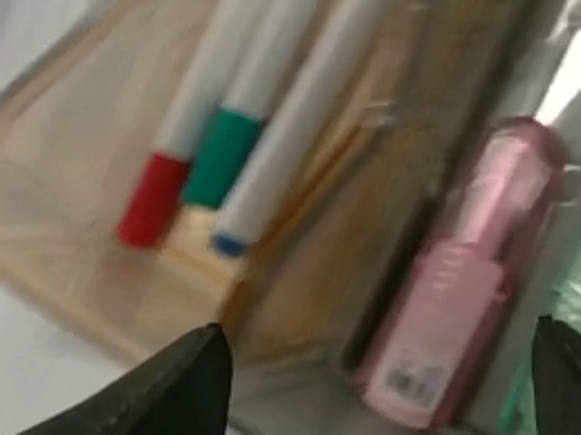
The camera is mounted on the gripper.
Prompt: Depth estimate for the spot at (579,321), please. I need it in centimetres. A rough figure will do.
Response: 20

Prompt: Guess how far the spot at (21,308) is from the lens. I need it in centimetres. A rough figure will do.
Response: 30

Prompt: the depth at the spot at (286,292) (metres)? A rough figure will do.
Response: 0.21

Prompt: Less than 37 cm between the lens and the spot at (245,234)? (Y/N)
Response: Y

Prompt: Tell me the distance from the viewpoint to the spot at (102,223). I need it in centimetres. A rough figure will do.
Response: 28

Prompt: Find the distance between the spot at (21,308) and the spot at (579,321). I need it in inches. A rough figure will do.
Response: 7

